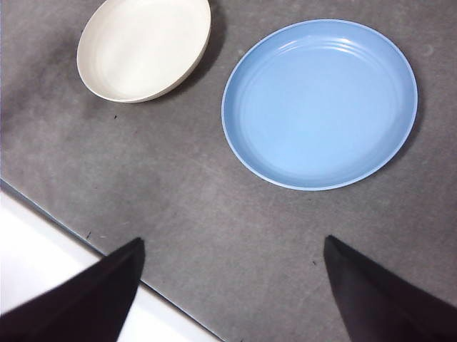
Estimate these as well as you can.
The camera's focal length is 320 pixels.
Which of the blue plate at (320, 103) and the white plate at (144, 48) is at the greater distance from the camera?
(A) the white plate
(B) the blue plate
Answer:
(A)
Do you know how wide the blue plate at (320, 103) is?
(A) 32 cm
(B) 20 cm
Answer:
(B)
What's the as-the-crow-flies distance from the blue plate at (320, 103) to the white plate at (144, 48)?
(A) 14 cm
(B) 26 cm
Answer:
(B)
